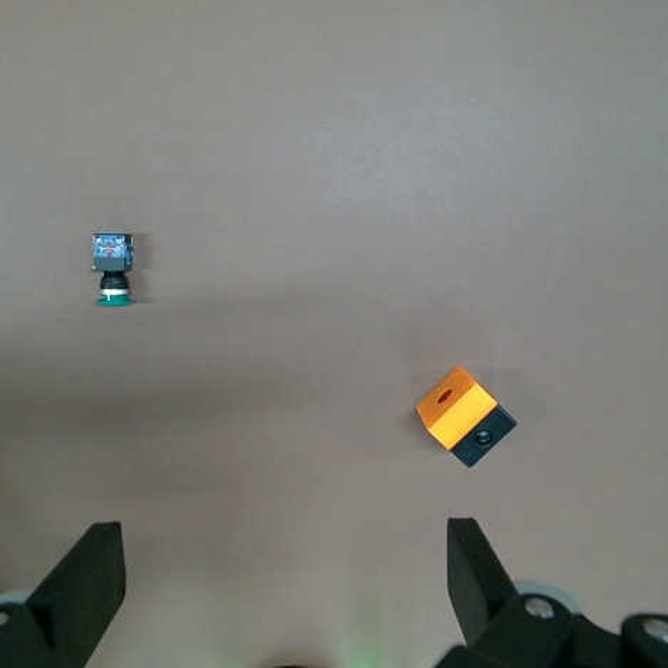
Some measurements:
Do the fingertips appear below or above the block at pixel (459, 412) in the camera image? below
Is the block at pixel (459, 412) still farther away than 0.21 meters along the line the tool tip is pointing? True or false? true
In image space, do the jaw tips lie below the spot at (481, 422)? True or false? true
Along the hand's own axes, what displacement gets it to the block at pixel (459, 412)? 15.8 centimeters right, 7.6 centimeters down, 40.5 centimeters forward
